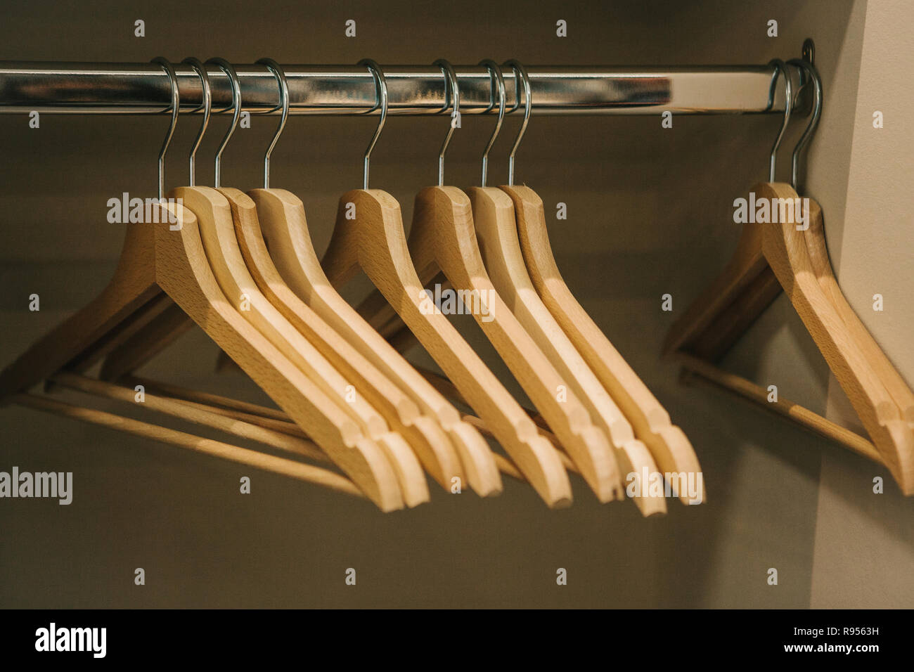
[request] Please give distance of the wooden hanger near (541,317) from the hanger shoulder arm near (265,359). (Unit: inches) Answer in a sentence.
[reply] I get 5.8in.
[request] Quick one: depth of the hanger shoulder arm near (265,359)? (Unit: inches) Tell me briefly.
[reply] 26.0in.
